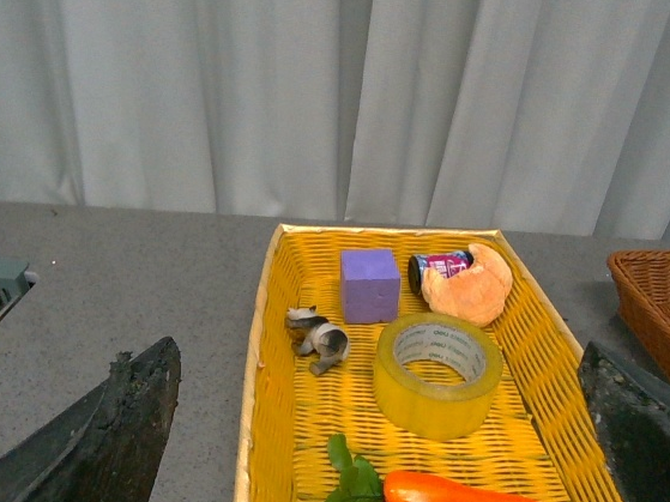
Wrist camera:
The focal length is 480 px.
**Is the spot at <435, 391> nearer to the point the photo was taken from than the spot at <231, 356>?
1: Yes 2: No**
1

**The spot at <391, 308> or the spot at <544, 459>, farther from camera?
1: the spot at <391, 308> 2: the spot at <544, 459>**
1

**Range to the spot at <218, 260>?
1: 25 inches 2: 14 inches**
1

**How far off is the spot at <460, 433> from whoever took this picture?
1: 11 inches 2: 16 inches 3: 34 inches 4: 23 inches**
2

**What's the distance from my viewpoint to the spot at <509, 309>?
1: 12 inches 2: 20 inches 3: 33 inches**
2

**Give the 3D distance separating the spot at <218, 260> and the spot at <509, 309>.
1: 50 inches 2: 14 inches 3: 27 inches**
2

